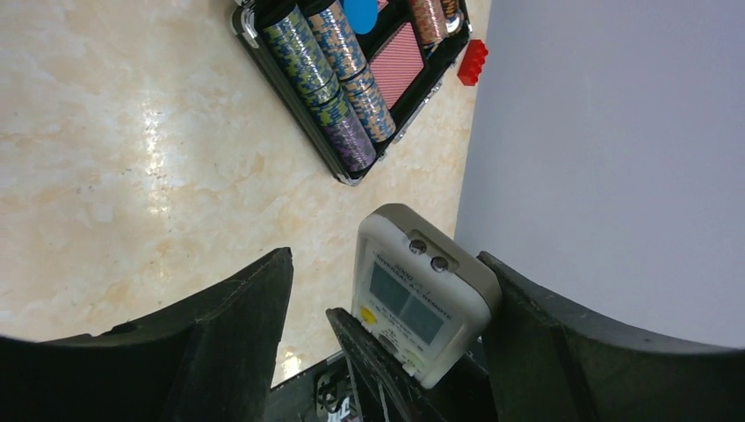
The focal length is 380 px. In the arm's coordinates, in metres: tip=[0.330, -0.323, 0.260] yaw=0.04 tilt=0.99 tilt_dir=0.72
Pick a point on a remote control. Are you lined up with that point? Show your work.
Remote control: at (422, 299)
Going straight down, the gripper lands at: (142, 173)
Error right in the image: about -0.017 m (measured parallel to the ground, though from here the point appears right of the landing spot)
Error up in the image: about 0.003 m
Image right, in the arm's axes = (cos(yaw), sin(yaw)) = (cos(0.04), sin(0.04)) = (0.999, 0.040)
Image up, in the arm's axes = (-sin(yaw), cos(yaw)) = (-0.040, 0.999)
Move = error right * image right + error up * image up = -0.017 * (0.999, 0.040) + 0.003 * (-0.040, 0.999) = (-0.017, 0.002) m
Goal = tip + move = (0.330, -0.323) + (-0.017, 0.002) = (0.313, -0.321) m
Length of the move = sqrt((-0.017)^2 + 0.002^2) = 0.017 m
Lined up (within 0.02 m)? 0.017 < 0.02, so yes
